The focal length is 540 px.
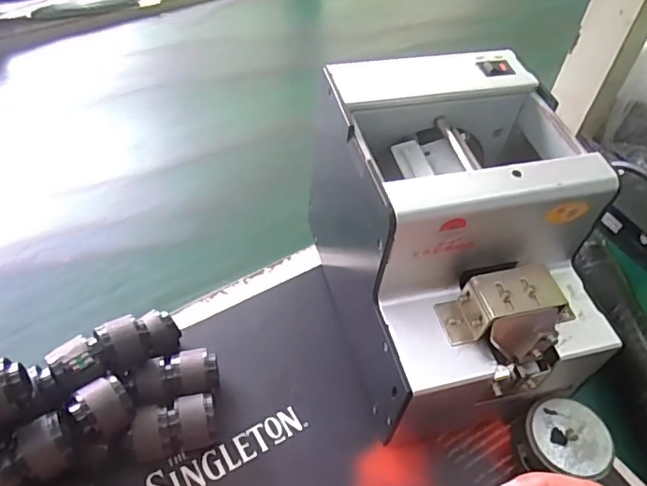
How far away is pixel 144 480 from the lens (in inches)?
11.91

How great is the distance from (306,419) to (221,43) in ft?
1.681

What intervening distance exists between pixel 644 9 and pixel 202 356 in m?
0.402

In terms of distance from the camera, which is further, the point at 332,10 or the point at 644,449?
the point at 332,10

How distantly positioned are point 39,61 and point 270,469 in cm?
53.8

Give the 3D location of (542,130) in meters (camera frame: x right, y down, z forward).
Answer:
(0.128, -0.066, 0.318)

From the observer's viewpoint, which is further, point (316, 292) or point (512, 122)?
point (316, 292)

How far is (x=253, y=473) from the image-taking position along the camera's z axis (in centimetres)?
31.2

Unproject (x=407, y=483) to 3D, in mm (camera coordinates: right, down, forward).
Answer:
(48, 137, 309)

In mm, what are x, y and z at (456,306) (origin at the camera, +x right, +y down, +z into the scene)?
(72, 34, 296)

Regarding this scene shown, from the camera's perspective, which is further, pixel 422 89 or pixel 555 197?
pixel 422 89

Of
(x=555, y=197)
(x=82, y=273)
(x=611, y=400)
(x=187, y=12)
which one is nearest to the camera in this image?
(x=555, y=197)

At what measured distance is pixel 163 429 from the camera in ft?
0.969

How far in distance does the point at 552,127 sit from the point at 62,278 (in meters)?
0.346

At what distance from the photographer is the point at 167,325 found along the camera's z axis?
338 millimetres

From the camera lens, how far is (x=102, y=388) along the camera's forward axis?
27.9 centimetres

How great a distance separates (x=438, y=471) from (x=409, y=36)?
55.2cm

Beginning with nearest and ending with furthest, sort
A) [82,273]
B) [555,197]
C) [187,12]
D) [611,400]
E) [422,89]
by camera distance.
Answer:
[555,197]
[422,89]
[611,400]
[82,273]
[187,12]

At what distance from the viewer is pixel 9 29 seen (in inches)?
23.14

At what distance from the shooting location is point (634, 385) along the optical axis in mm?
343

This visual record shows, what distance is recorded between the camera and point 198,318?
37.0 cm

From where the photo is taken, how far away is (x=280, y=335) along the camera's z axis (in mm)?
366

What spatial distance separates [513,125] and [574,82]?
6.54 inches
